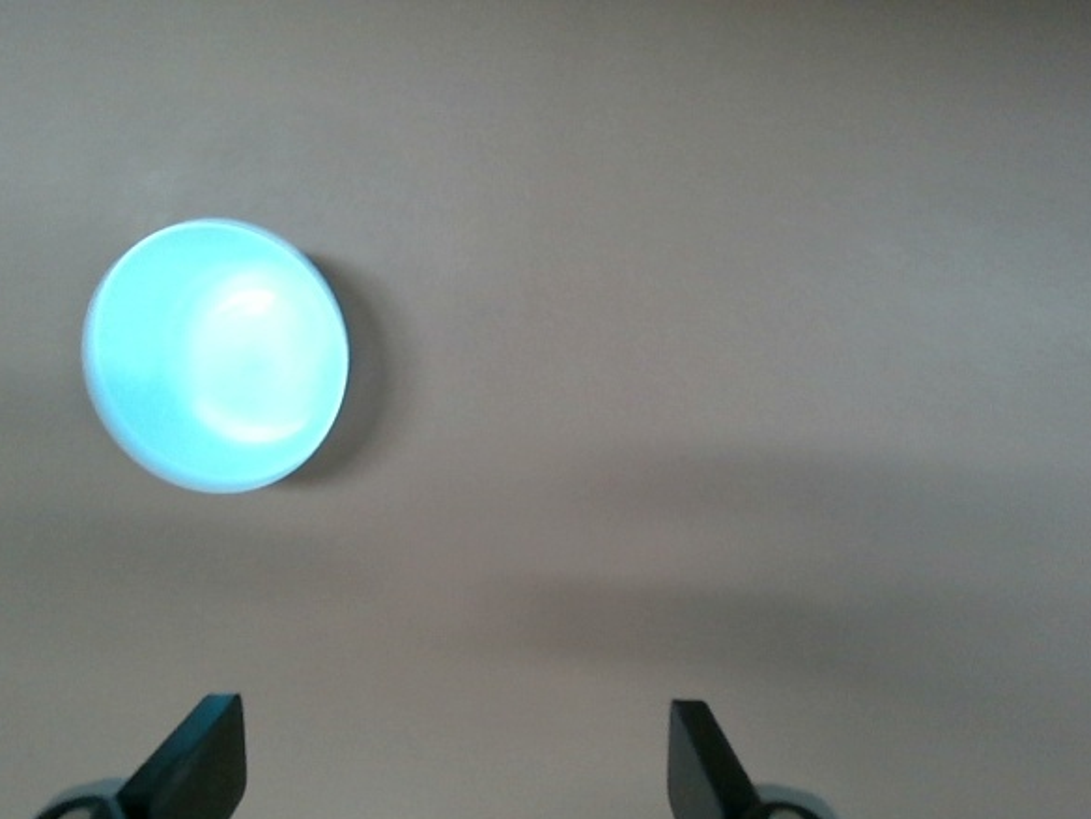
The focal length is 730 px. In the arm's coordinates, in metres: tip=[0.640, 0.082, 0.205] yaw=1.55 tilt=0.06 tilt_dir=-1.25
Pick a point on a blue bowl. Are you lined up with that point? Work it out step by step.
Blue bowl: pixel (213, 331)
Going straight down, the gripper lands at: (508, 511)
Gap right in the picture ≈ -0.145 m
Gap up in the picture ≈ 0.094 m
Picture right, in the arm's axes = (cos(yaw), sin(yaw)) = (cos(1.55), sin(1.55)) = (0.021, 1.000)
Picture up, in the arm's axes = (-sin(yaw), cos(yaw)) = (-1.000, 0.021)
Move = gap right × picture right + gap up × picture up = -0.145 × (0.021, 1.000) + 0.094 × (-1.000, 0.021) = (-0.097, -0.143) m
Goal = tip + move = (0.640, 0.082) + (-0.097, -0.143) = (0.543, -0.061) m
Distance to move = √((-0.097)² + (-0.143)²) = 0.173 m
Lined up (within 0.02 m)? 0.173 ≥ 0.02, so no
